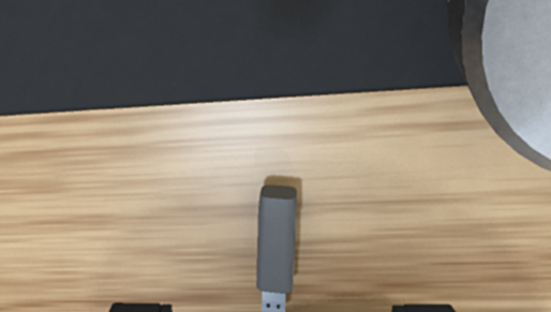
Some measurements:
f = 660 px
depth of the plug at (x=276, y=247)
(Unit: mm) about 221 mm
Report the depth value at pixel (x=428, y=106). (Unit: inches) about 8.1 in
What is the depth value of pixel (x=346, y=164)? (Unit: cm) about 21.7 cm
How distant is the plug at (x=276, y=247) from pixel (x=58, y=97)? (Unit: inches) about 3.5 in
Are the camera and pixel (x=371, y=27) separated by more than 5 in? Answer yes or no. yes
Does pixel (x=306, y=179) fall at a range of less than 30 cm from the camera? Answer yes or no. yes
